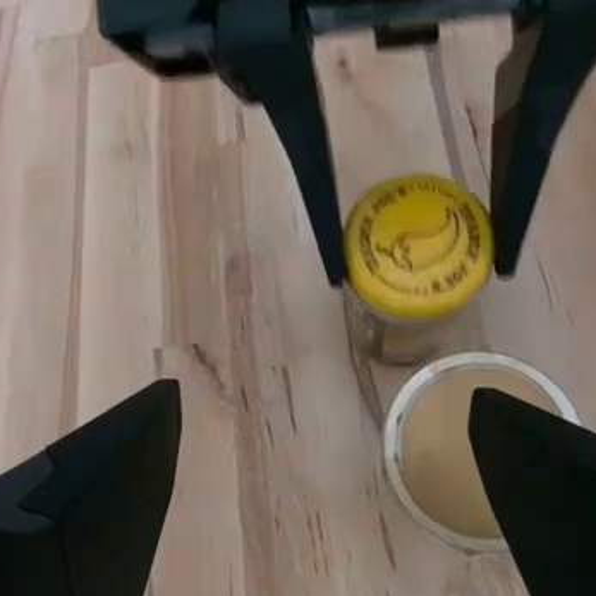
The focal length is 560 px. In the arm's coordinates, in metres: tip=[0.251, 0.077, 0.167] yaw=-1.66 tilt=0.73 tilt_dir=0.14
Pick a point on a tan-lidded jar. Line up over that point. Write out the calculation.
Tan-lidded jar: at (438, 450)
Going straight down, the gripper lands at: (367, 473)
Offset right in the picture ≈ 0.025 m
Offset up in the picture ≈ -0.001 m
Picture right, in the arm's axes = (cos(yaw), sin(yaw)) = (cos(-1.66), sin(-1.66)) = (-0.089, -0.996)
Picture up, in the arm's axes = (-sin(yaw), cos(yaw)) = (0.996, -0.089)
Move = offset right × picture right + offset up × picture up = 0.025 × (-0.089, -0.996) + (-0.001) × (0.996, -0.089) = (-0.003, -0.025) m
Goal = tip + move = (0.251, 0.077) + (-0.003, -0.025) = (0.248, 0.052) m
Distance to move = √((-0.003)² + (-0.025)²) = 0.025 m
Lined up before moving (within 0.02 m)? 0.025 ≥ 0.02, so no
